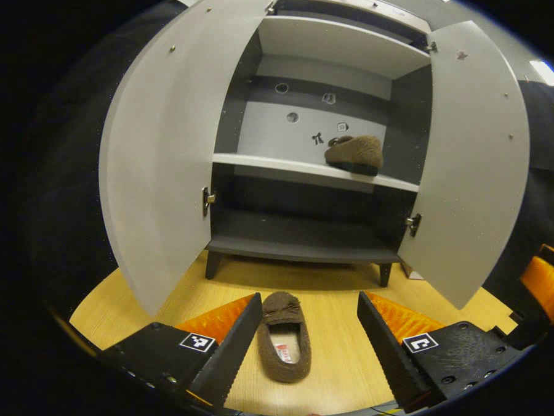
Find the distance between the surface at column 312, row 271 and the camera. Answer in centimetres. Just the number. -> 52.4
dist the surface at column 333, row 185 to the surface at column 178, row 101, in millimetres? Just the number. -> 533
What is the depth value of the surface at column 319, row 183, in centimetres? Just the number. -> 62.0
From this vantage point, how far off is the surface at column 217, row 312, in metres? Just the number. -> 0.113
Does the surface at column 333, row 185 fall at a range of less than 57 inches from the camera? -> Yes.
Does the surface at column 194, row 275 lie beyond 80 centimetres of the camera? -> No.
